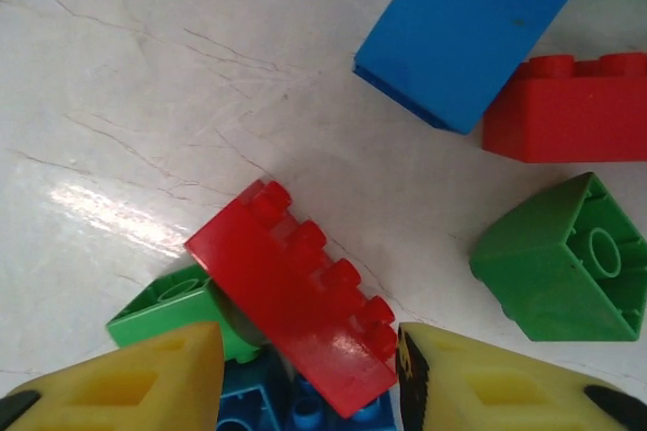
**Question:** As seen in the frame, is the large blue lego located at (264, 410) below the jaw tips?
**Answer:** Yes

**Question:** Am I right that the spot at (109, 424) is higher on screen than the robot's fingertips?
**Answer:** No

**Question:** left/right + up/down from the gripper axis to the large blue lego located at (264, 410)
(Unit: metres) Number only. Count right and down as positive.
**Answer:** [-0.012, 0.040]

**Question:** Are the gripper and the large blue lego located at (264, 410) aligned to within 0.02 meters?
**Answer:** No

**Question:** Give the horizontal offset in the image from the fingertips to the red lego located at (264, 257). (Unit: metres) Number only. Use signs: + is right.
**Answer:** -0.011

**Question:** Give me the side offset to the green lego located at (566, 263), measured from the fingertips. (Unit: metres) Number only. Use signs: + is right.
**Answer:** 0.062

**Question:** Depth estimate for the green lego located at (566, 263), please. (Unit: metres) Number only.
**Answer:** 0.102

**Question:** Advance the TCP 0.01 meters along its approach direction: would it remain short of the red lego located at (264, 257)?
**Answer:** Yes

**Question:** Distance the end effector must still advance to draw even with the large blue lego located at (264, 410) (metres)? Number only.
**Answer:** 0.013

